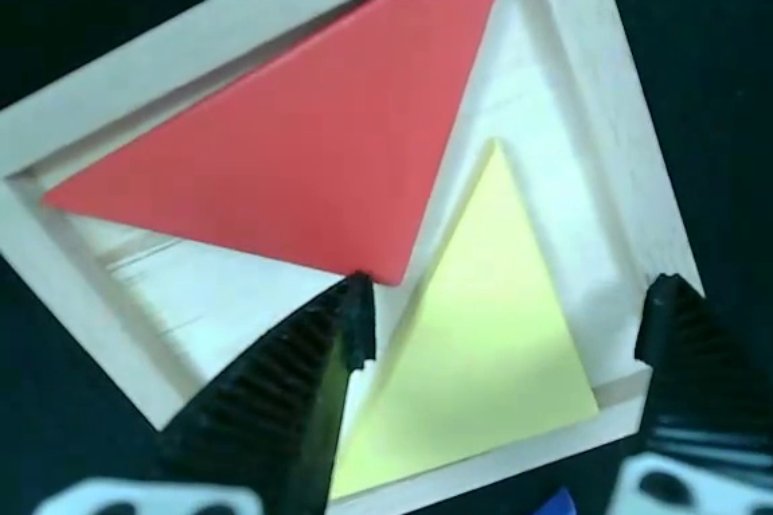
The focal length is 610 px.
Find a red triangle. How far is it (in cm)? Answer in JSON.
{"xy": [305, 164], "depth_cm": 12.1}
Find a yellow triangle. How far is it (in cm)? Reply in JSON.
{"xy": [481, 374], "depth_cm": 14.5}
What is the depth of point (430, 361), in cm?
14.4
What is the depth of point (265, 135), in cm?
11.8
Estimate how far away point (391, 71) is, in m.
0.114
